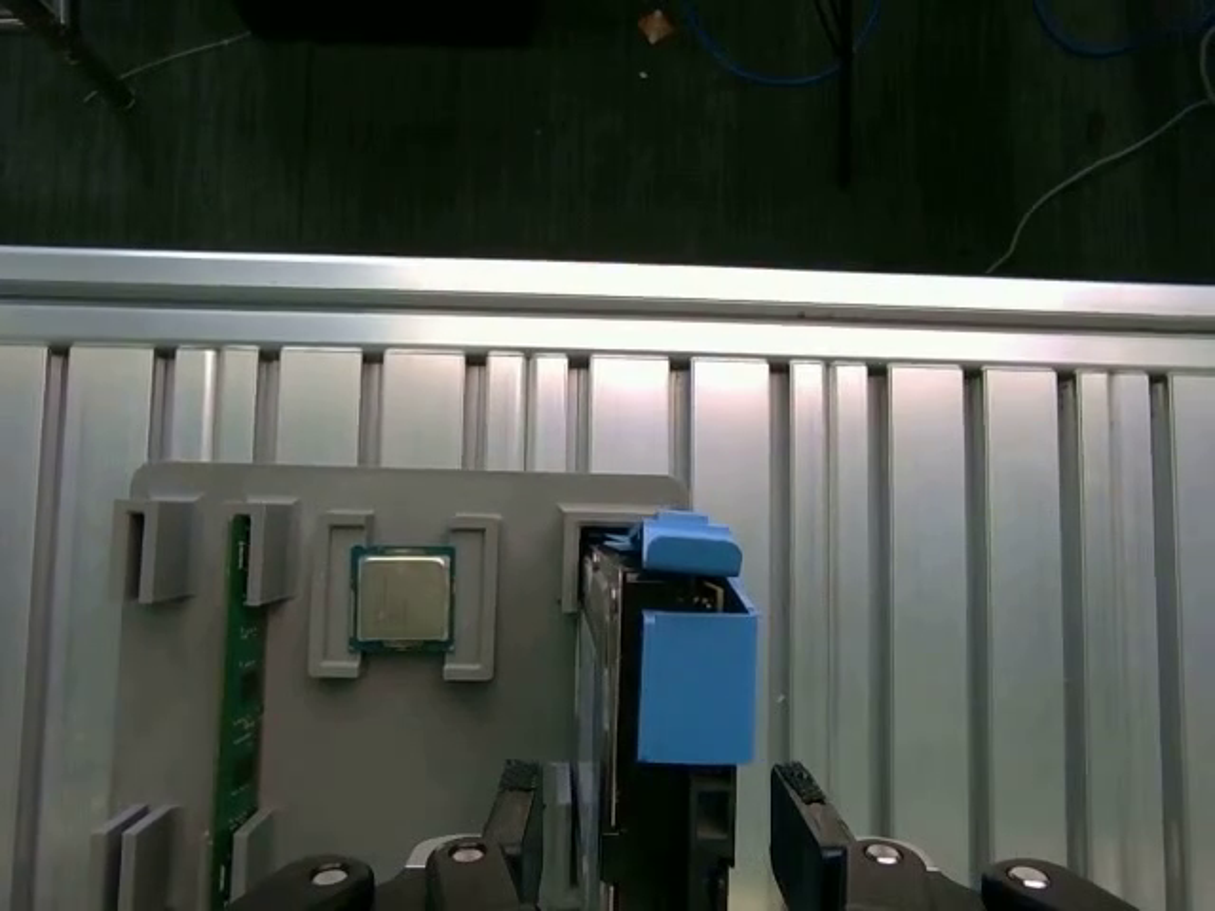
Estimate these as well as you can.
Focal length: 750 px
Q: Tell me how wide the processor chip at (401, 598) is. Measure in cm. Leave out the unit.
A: 3.5
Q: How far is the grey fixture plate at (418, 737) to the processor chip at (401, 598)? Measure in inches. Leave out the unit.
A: 2.1
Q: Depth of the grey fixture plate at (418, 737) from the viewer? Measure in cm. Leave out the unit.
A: 26.9
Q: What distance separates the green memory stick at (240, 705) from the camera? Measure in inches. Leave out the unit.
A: 9.8
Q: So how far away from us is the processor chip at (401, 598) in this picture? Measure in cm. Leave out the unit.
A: 26.0
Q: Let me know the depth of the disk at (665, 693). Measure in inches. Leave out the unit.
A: 5.0
